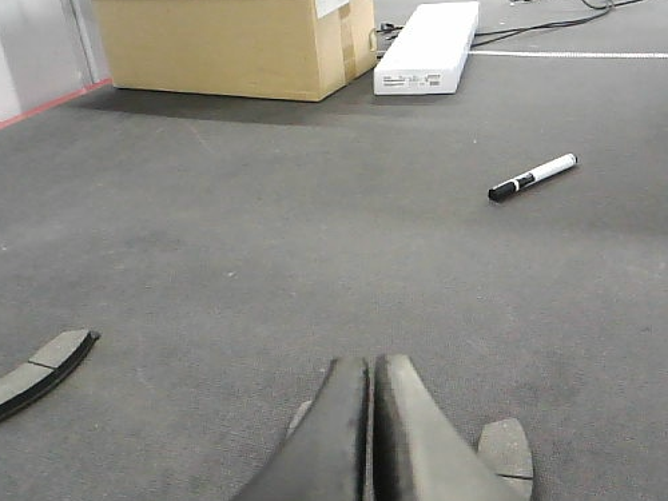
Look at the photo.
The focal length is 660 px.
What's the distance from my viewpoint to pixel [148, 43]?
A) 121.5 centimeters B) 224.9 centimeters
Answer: A
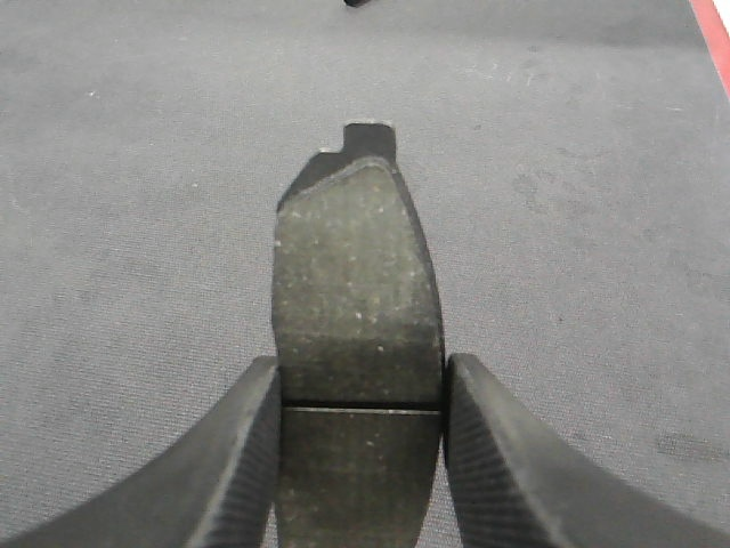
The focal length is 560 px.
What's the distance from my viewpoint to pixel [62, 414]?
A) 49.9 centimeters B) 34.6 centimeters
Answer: B
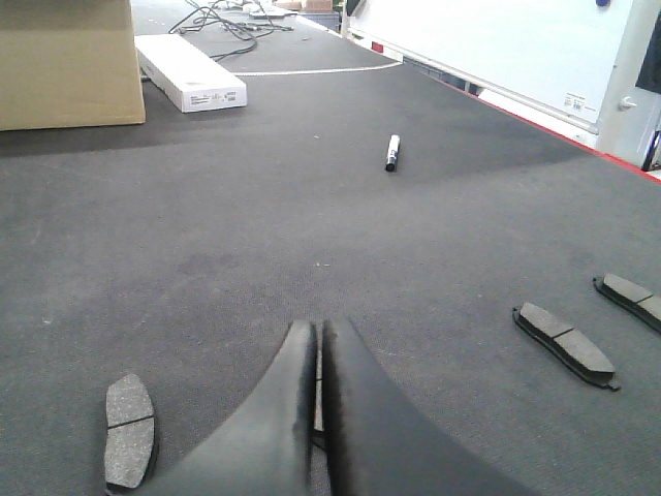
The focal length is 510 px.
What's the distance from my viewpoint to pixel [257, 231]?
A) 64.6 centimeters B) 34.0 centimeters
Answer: A
